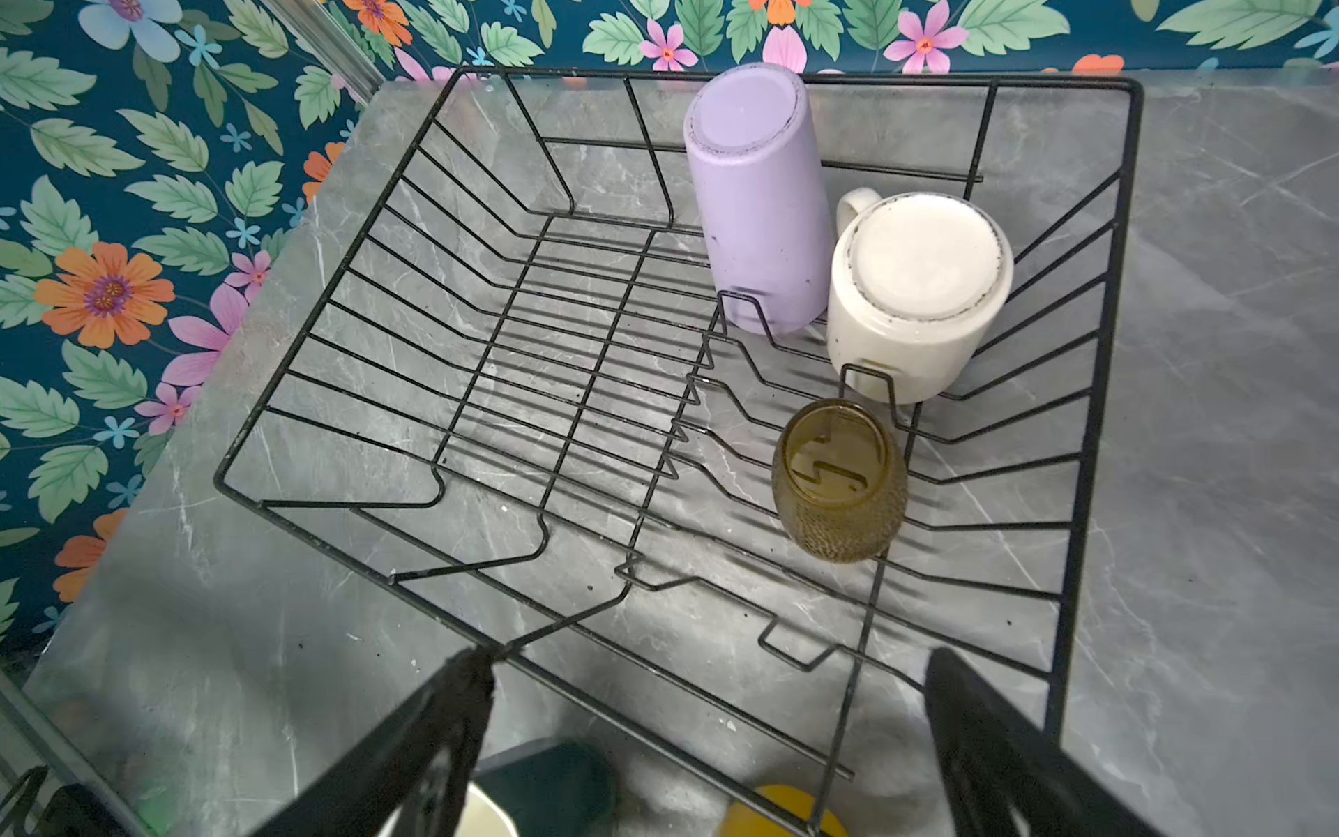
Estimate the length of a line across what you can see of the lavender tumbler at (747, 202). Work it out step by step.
Physical span ≈ 6.4 cm
Edge pixels: (701, 213), (823, 186)
Span in pixels = sqrt((823 - 701)^2 + (213 - 186)^2) = 125 px
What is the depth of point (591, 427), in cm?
36.9
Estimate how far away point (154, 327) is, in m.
0.54
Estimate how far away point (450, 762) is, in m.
0.08
